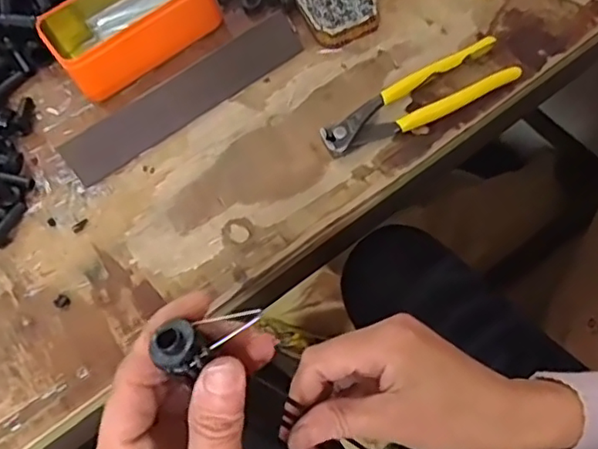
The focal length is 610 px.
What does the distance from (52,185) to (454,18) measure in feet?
1.200

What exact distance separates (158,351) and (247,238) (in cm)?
23.3

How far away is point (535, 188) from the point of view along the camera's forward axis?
110.4 cm

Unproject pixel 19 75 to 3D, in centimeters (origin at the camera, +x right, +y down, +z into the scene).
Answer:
(-25.0, -13.4, 57.1)

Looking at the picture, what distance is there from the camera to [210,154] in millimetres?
509

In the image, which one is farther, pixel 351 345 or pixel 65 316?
pixel 65 316

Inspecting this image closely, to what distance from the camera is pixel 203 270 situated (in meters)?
0.459

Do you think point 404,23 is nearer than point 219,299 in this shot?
No

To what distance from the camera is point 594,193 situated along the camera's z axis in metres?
1.043

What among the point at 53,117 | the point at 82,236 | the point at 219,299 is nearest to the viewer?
the point at 219,299

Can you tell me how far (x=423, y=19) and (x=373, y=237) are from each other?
19.8 cm

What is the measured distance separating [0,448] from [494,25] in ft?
1.621

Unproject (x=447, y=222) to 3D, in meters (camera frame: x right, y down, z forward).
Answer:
(0.297, -0.005, 1.188)

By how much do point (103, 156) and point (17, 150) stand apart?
0.271 ft

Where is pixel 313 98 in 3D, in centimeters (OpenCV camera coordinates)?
(1.3, -10.7, 51.7)

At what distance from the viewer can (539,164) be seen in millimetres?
1087

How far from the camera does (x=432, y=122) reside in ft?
1.553

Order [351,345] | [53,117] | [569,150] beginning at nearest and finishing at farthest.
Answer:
[351,345]
[53,117]
[569,150]

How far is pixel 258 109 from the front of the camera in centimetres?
52.0

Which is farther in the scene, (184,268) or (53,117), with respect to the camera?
(53,117)

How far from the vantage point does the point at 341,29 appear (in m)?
0.515

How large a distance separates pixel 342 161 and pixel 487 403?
0.757ft

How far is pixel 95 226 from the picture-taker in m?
0.495
